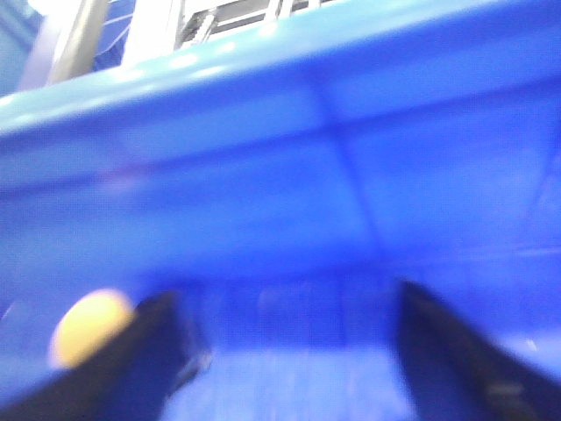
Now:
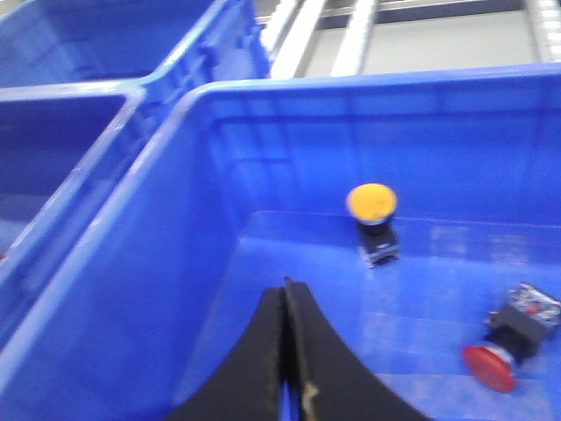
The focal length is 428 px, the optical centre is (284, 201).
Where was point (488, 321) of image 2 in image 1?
out of view
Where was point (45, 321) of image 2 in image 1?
out of view
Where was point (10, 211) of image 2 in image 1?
out of view
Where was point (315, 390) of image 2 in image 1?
on the gripper
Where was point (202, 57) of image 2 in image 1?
out of view
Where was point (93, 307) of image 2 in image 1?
out of view
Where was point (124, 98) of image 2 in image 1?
out of view
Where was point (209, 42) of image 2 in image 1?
out of view
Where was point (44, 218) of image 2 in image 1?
out of view
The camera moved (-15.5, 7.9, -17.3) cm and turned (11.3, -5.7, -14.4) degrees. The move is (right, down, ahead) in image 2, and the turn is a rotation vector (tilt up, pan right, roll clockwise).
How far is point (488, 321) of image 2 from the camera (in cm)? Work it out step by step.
Match in image 1: out of view, so can't triangulate
Depth by eye ≈ 30.5 cm
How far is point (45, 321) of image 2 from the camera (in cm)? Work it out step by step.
Match in image 1: out of view, so can't triangulate
Depth by eye ≈ 22.5 cm
